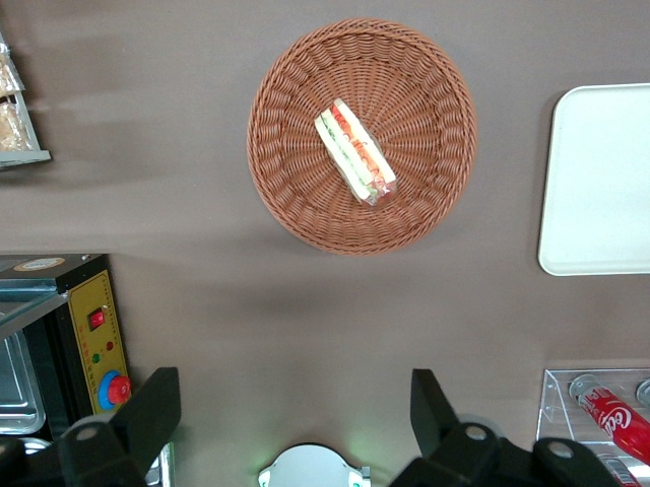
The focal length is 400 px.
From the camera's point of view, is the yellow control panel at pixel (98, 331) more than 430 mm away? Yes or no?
yes
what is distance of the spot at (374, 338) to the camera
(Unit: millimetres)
639
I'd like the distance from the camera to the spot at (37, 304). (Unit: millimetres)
471
